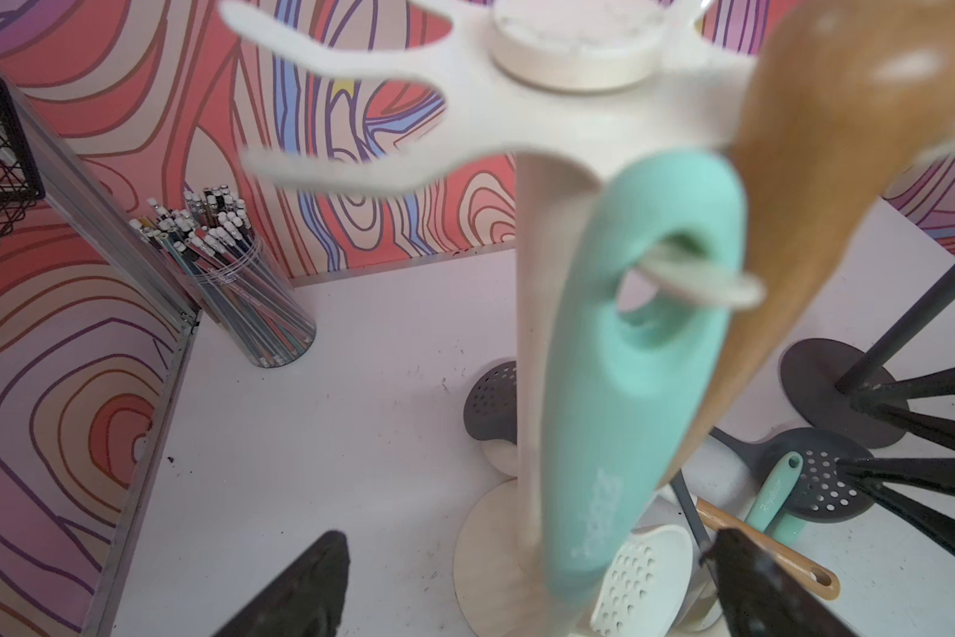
Please report the left/right offset of the teal handle @ [778, 487] from the gripper. Measure in centimeters. Roughly is fine. -> right: 24 cm
How far does the arm still need to advance before the fingertips are even with the teal handle @ [778, 487] in centimeters? Roughly is fine. -> about 21 cm
